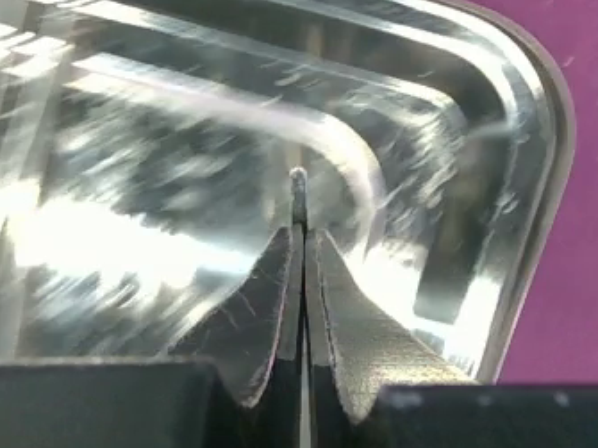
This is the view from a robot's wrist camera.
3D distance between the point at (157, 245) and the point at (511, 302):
9 centimetres
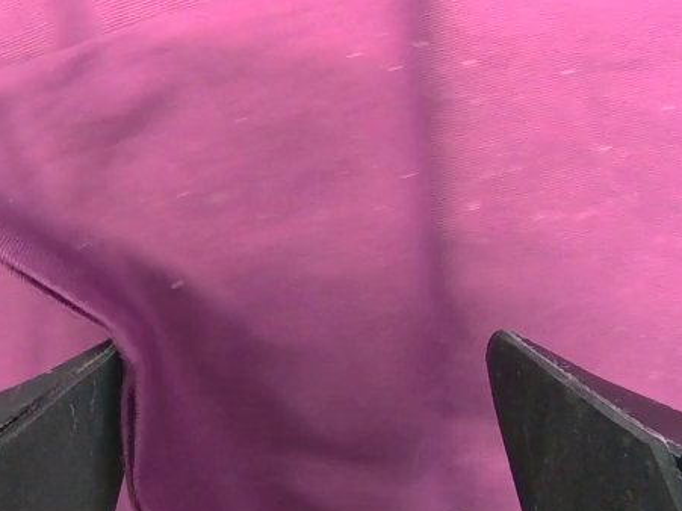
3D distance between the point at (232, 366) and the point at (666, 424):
11 centimetres
